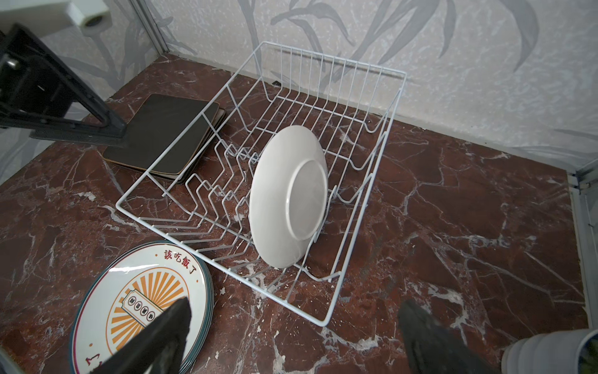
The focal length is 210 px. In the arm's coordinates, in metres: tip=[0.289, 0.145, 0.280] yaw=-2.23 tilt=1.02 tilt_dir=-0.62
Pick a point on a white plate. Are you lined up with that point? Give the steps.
White plate: pixel (289, 186)
Where the gripper would land if lowered straight down: (300, 321)
Error right in the image: about -0.006 m
Error up in the image: about 0.135 m
Image right, in the arm's axes = (cos(yaw), sin(yaw)) = (cos(-2.23), sin(-2.23)) = (-0.612, -0.790)
Image up, in the arm's axes = (-sin(yaw), cos(yaw)) = (0.790, -0.612)
Move = error right * image right + error up * image up = -0.006 * (-0.612, -0.790) + 0.135 * (0.790, -0.612) = (0.110, -0.078) m
Goal = tip + move = (0.289, 0.145) + (0.110, -0.078) = (0.399, 0.067) m
Distance to move = sqrt(0.110^2 + (-0.078)^2) = 0.135 m
Lined up (within 0.02 m)? 0.135 >= 0.02, so no
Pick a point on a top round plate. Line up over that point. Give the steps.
Top round plate: pixel (156, 274)
Where the gripper would land if lowered straight down: (300, 321)
Error right in the image: about -0.240 m
Error up in the image: about 0.065 m
Image right, in the arm's axes = (cos(yaw), sin(yaw)) = (cos(-2.23), sin(-2.23)) = (-0.612, -0.790)
Image up, in the arm's axes = (-sin(yaw), cos(yaw)) = (0.790, -0.612)
Move = error right * image right + error up * image up = -0.240 * (-0.612, -0.790) + 0.065 * (0.790, -0.612) = (0.198, 0.150) m
Goal = tip + move = (0.289, 0.145) + (0.198, 0.150) = (0.487, 0.295) m
Distance to move = sqrt(0.198^2 + 0.150^2) = 0.248 m
Lined up before the move (within 0.02 m)? 0.248 >= 0.02, so no
